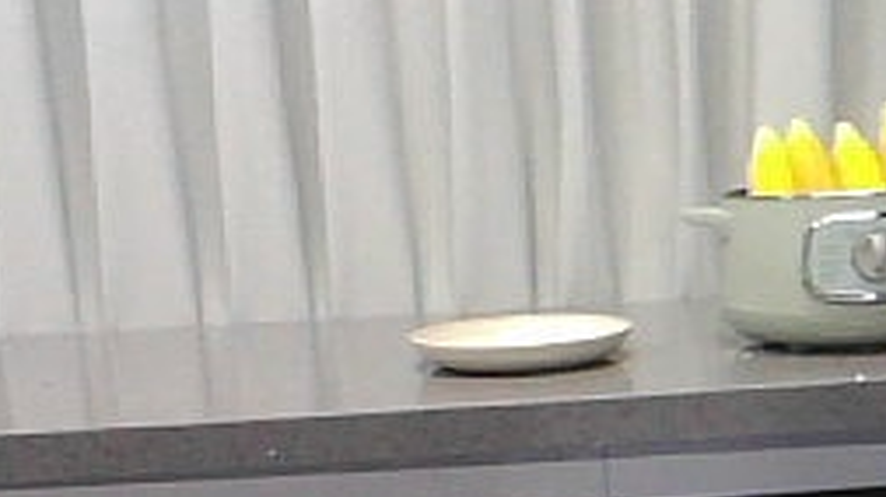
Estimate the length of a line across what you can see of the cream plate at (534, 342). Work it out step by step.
Real size: about 16.9 cm
Edges: (422, 349), (625, 337)
Size in pixels = sqrt((625 - 422)^2 + (349 - 337)^2) = 203 px
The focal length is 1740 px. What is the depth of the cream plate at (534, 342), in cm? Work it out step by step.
Distance = focal length * real size / size in pixels = 1740 * 16.9 / 203 = 144.9 cm
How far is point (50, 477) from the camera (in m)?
1.296
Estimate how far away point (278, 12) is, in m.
1.854
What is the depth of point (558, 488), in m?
1.334
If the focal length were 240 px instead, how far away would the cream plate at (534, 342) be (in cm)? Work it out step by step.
Distance = focal length * real size / size in pixels = 240 * 16.9 / 203 = 20.0 cm
